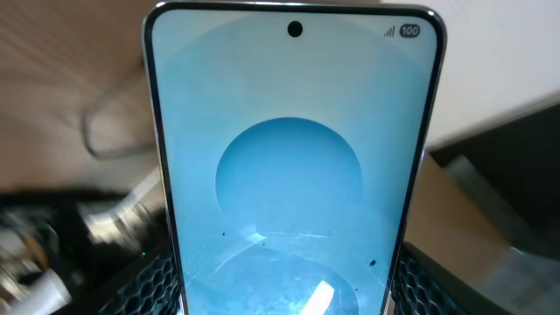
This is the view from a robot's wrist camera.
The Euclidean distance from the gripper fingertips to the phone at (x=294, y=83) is 58 millimeters.
